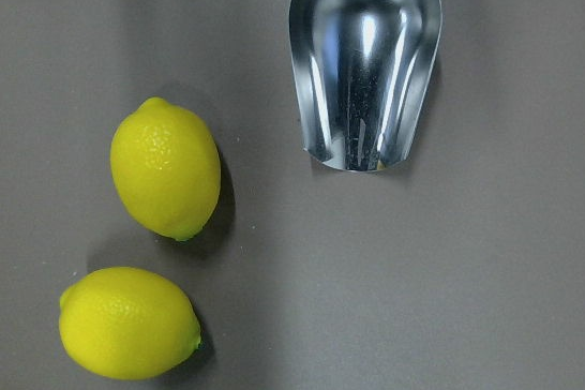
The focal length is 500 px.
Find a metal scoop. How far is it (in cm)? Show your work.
Pixel: (365, 4)
Edges: (290, 37), (438, 37)
Apparent size = 438 - 290 = 148 px
True size ≈ 9.6 cm
Depth = focal length * true size / apparent size = 500 * 9.6 / 148 = 32.4 cm
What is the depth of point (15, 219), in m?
0.366
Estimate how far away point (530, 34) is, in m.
0.351
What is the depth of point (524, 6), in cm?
35.1
